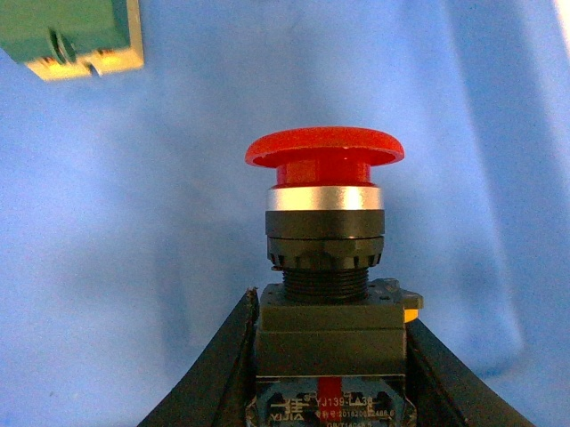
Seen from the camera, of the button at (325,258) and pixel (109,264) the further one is pixel (109,264).
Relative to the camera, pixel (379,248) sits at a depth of 8 cm.
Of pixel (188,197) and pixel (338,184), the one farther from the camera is pixel (188,197).
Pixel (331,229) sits 8 cm from the camera.
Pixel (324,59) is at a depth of 15 cm.
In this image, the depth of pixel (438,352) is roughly 8 cm.
